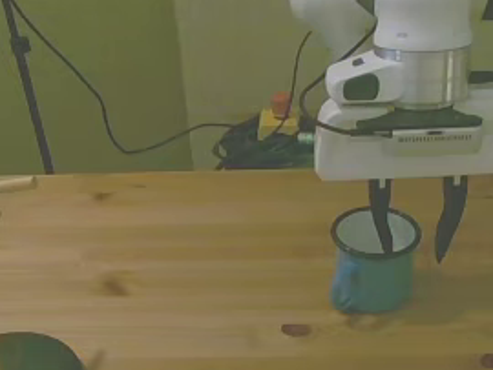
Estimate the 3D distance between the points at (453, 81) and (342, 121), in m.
0.102
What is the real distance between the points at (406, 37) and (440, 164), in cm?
13.1
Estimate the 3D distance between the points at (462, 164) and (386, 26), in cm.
15.1
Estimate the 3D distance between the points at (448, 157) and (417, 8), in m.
0.148
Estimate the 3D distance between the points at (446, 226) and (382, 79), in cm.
17.3
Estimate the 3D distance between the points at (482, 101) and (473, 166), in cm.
6.3
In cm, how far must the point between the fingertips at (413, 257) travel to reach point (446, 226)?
5.0
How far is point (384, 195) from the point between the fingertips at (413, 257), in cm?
8.3
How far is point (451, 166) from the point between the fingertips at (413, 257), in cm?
11.1
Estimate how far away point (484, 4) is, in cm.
67.0
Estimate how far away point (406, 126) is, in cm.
65.9
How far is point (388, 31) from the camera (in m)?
0.615
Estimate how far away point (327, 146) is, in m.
0.662
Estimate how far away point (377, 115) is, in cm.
64.1
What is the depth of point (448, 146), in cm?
66.4
